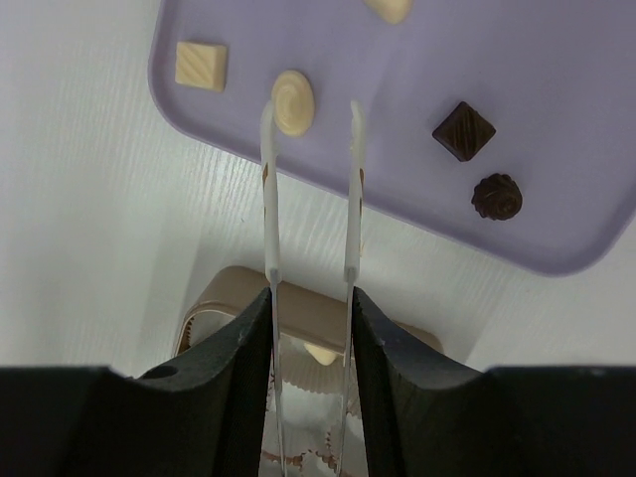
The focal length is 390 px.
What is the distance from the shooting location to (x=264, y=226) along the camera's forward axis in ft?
0.88

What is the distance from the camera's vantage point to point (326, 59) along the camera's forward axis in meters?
0.23

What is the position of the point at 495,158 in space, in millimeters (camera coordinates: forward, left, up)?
(243, -112, 51)

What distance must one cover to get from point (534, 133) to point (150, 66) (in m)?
0.24

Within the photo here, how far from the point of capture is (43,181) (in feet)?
0.89

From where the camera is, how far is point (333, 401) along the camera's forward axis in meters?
0.31

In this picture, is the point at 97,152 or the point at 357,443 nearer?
the point at 97,152

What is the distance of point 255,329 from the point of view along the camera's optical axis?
0.10 metres

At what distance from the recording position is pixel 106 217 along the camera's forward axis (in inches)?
10.87

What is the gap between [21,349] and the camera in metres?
0.32

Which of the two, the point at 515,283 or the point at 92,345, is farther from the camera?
the point at 92,345

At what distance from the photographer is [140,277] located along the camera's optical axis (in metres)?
0.29

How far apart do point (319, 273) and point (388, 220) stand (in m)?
0.06

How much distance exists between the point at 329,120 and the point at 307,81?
26 millimetres

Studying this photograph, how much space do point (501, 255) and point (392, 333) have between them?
7.59 inches

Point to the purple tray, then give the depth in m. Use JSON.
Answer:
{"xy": [556, 89], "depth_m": 0.227}

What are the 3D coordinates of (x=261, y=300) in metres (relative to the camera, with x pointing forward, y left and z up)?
(0.129, 0.018, -0.020)
